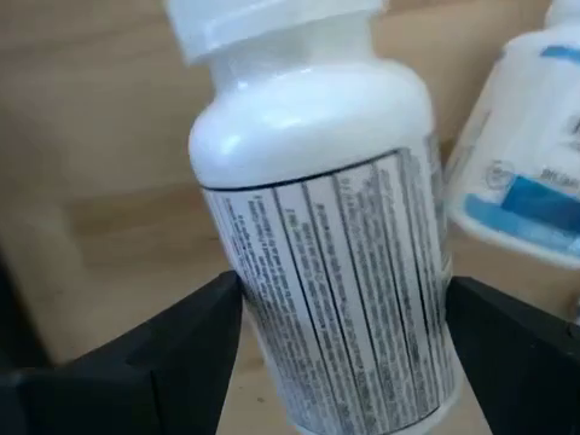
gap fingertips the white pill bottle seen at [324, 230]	1.2 inches
